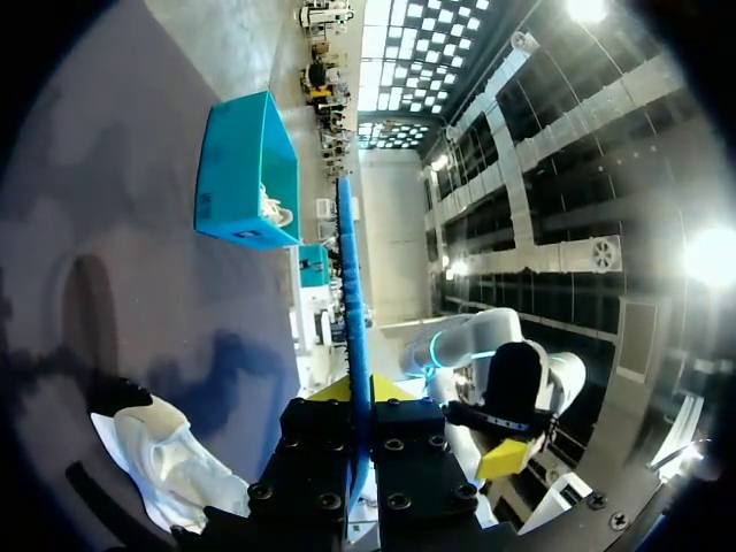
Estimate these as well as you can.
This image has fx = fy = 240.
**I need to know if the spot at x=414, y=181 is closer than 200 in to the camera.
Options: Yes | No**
No

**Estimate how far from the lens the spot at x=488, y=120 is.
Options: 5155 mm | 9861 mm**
5155 mm

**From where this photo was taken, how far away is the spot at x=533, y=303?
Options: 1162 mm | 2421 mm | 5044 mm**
5044 mm

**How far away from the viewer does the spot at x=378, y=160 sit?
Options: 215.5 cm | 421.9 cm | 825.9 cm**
825.9 cm

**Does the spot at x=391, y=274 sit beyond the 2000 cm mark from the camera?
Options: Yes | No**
No

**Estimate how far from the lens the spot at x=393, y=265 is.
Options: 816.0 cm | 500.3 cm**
816.0 cm

